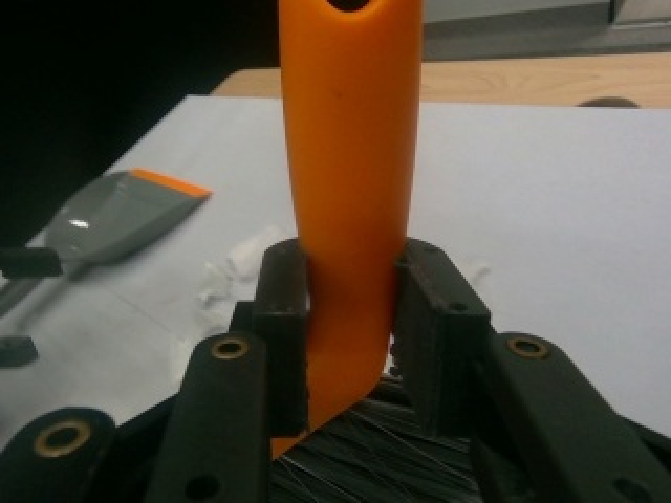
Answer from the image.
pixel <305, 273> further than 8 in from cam no
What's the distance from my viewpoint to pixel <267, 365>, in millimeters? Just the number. 68
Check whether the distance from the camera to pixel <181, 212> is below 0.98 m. yes
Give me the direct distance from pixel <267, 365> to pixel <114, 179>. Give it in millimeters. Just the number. 561
